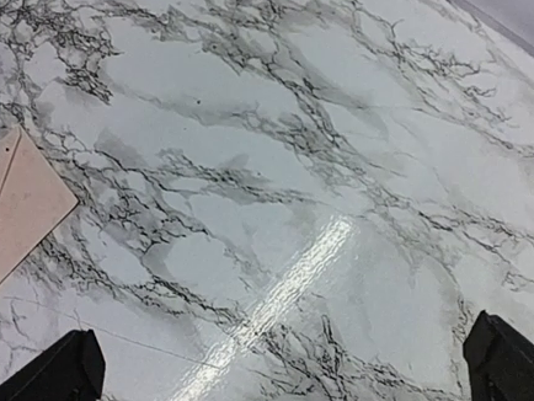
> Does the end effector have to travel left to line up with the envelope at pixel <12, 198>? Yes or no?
yes
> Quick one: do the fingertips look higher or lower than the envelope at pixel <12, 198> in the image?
lower
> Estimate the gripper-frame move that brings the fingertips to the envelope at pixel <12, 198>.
left: 22.3 cm, down: 9.4 cm, forward: 20.5 cm
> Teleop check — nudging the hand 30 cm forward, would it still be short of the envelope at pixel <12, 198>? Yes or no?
no
